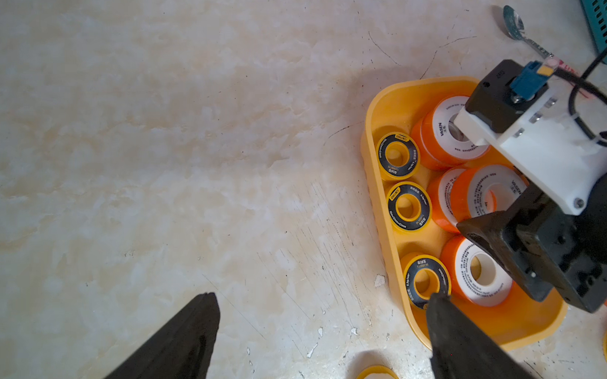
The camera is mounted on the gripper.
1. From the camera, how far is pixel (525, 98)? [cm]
Roughly 14.3 cm
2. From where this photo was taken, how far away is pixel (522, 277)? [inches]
Roughly 6.8 in
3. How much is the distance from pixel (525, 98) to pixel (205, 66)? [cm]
Roughly 32.0 cm
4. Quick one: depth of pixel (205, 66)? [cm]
Roughly 30.7 cm
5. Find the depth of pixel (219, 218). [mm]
Roughly 281 mm
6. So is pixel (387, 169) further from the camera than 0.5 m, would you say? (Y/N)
N
